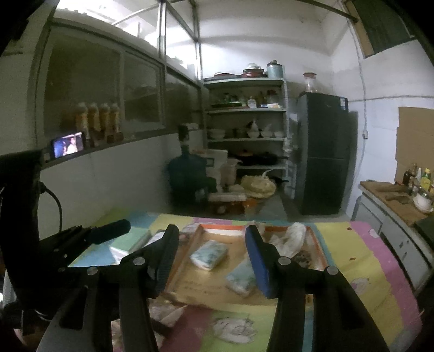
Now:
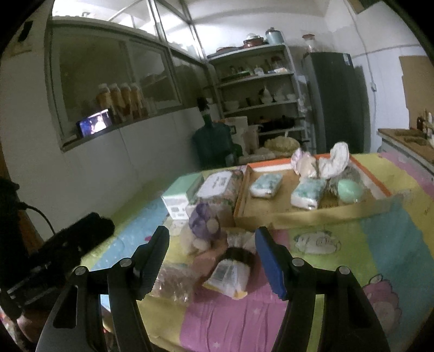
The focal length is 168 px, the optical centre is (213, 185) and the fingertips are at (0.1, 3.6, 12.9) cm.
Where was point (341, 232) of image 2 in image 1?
[261, 326]
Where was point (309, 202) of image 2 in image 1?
[239, 290]
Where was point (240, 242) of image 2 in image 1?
[160, 316]
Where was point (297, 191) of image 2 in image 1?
[232, 275]
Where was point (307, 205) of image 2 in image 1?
[238, 291]
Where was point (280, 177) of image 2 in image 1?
[225, 249]
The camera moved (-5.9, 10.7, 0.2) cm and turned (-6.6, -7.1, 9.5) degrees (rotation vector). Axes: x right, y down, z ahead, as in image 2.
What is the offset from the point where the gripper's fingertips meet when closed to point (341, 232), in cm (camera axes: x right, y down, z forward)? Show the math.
In image 1: (261, 326)
Lens distortion: too large to triangulate
Estimated depth ≈ 19.0 cm
Right of the camera ≈ 19.3 cm
Down from the camera ≈ 7.2 cm
Offset = (right, down, depth) - fingertips = (19.3, 7.2, 19.0) - (0.1, 3.6, 12.9) = (19.2, 3.6, 6.1) cm
If I closed now, would that point be between the fingertips? no
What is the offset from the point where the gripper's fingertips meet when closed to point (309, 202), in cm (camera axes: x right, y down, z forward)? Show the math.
In image 1: (239, 290)
Lens distortion: too large to triangulate
Estimated depth ≈ 24.8 cm
Right of the camera ≈ 16.0 cm
Down from the camera ≈ 3.0 cm
Offset = (right, down, depth) - fingertips = (16.0, 3.0, 24.8) - (0.1, 3.6, 12.9) = (15.9, -0.6, 11.9) cm
If I closed now, would that point be between the fingertips? no
